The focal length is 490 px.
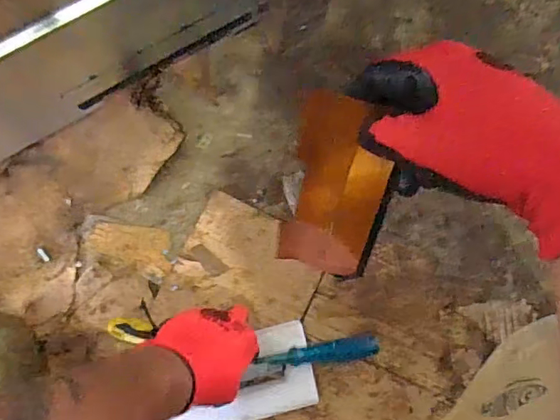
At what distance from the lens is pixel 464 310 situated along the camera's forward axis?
1.922ft

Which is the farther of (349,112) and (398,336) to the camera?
(398,336)

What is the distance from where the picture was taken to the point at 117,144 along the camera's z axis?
1.913 feet

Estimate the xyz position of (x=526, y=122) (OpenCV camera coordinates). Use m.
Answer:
(0.125, -0.044, 0.243)

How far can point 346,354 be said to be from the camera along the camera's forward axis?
56.4cm

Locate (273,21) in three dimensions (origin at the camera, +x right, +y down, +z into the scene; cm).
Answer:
(-0.7, -22.2, 58.8)

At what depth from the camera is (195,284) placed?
0.579 metres

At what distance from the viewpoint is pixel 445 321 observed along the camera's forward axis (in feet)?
1.913

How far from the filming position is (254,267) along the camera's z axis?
23.12 inches

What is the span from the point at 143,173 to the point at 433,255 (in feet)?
1.172

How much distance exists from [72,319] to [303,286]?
0.874ft

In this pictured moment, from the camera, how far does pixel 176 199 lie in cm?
59.2

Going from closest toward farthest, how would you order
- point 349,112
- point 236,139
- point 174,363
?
point 349,112 < point 174,363 < point 236,139

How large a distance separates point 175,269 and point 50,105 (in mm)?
229

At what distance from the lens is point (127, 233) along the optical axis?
23.01 inches

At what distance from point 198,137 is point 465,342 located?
1.339 ft

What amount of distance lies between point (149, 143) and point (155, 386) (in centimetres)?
30.9

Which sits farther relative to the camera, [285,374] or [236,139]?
[236,139]

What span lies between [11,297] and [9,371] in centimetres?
8.5

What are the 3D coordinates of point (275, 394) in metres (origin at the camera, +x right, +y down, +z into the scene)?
(-0.005, 0.208, 0.552)

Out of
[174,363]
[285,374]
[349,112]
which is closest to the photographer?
[349,112]

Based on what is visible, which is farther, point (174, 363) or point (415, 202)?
point (415, 202)

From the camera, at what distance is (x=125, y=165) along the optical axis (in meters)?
0.586
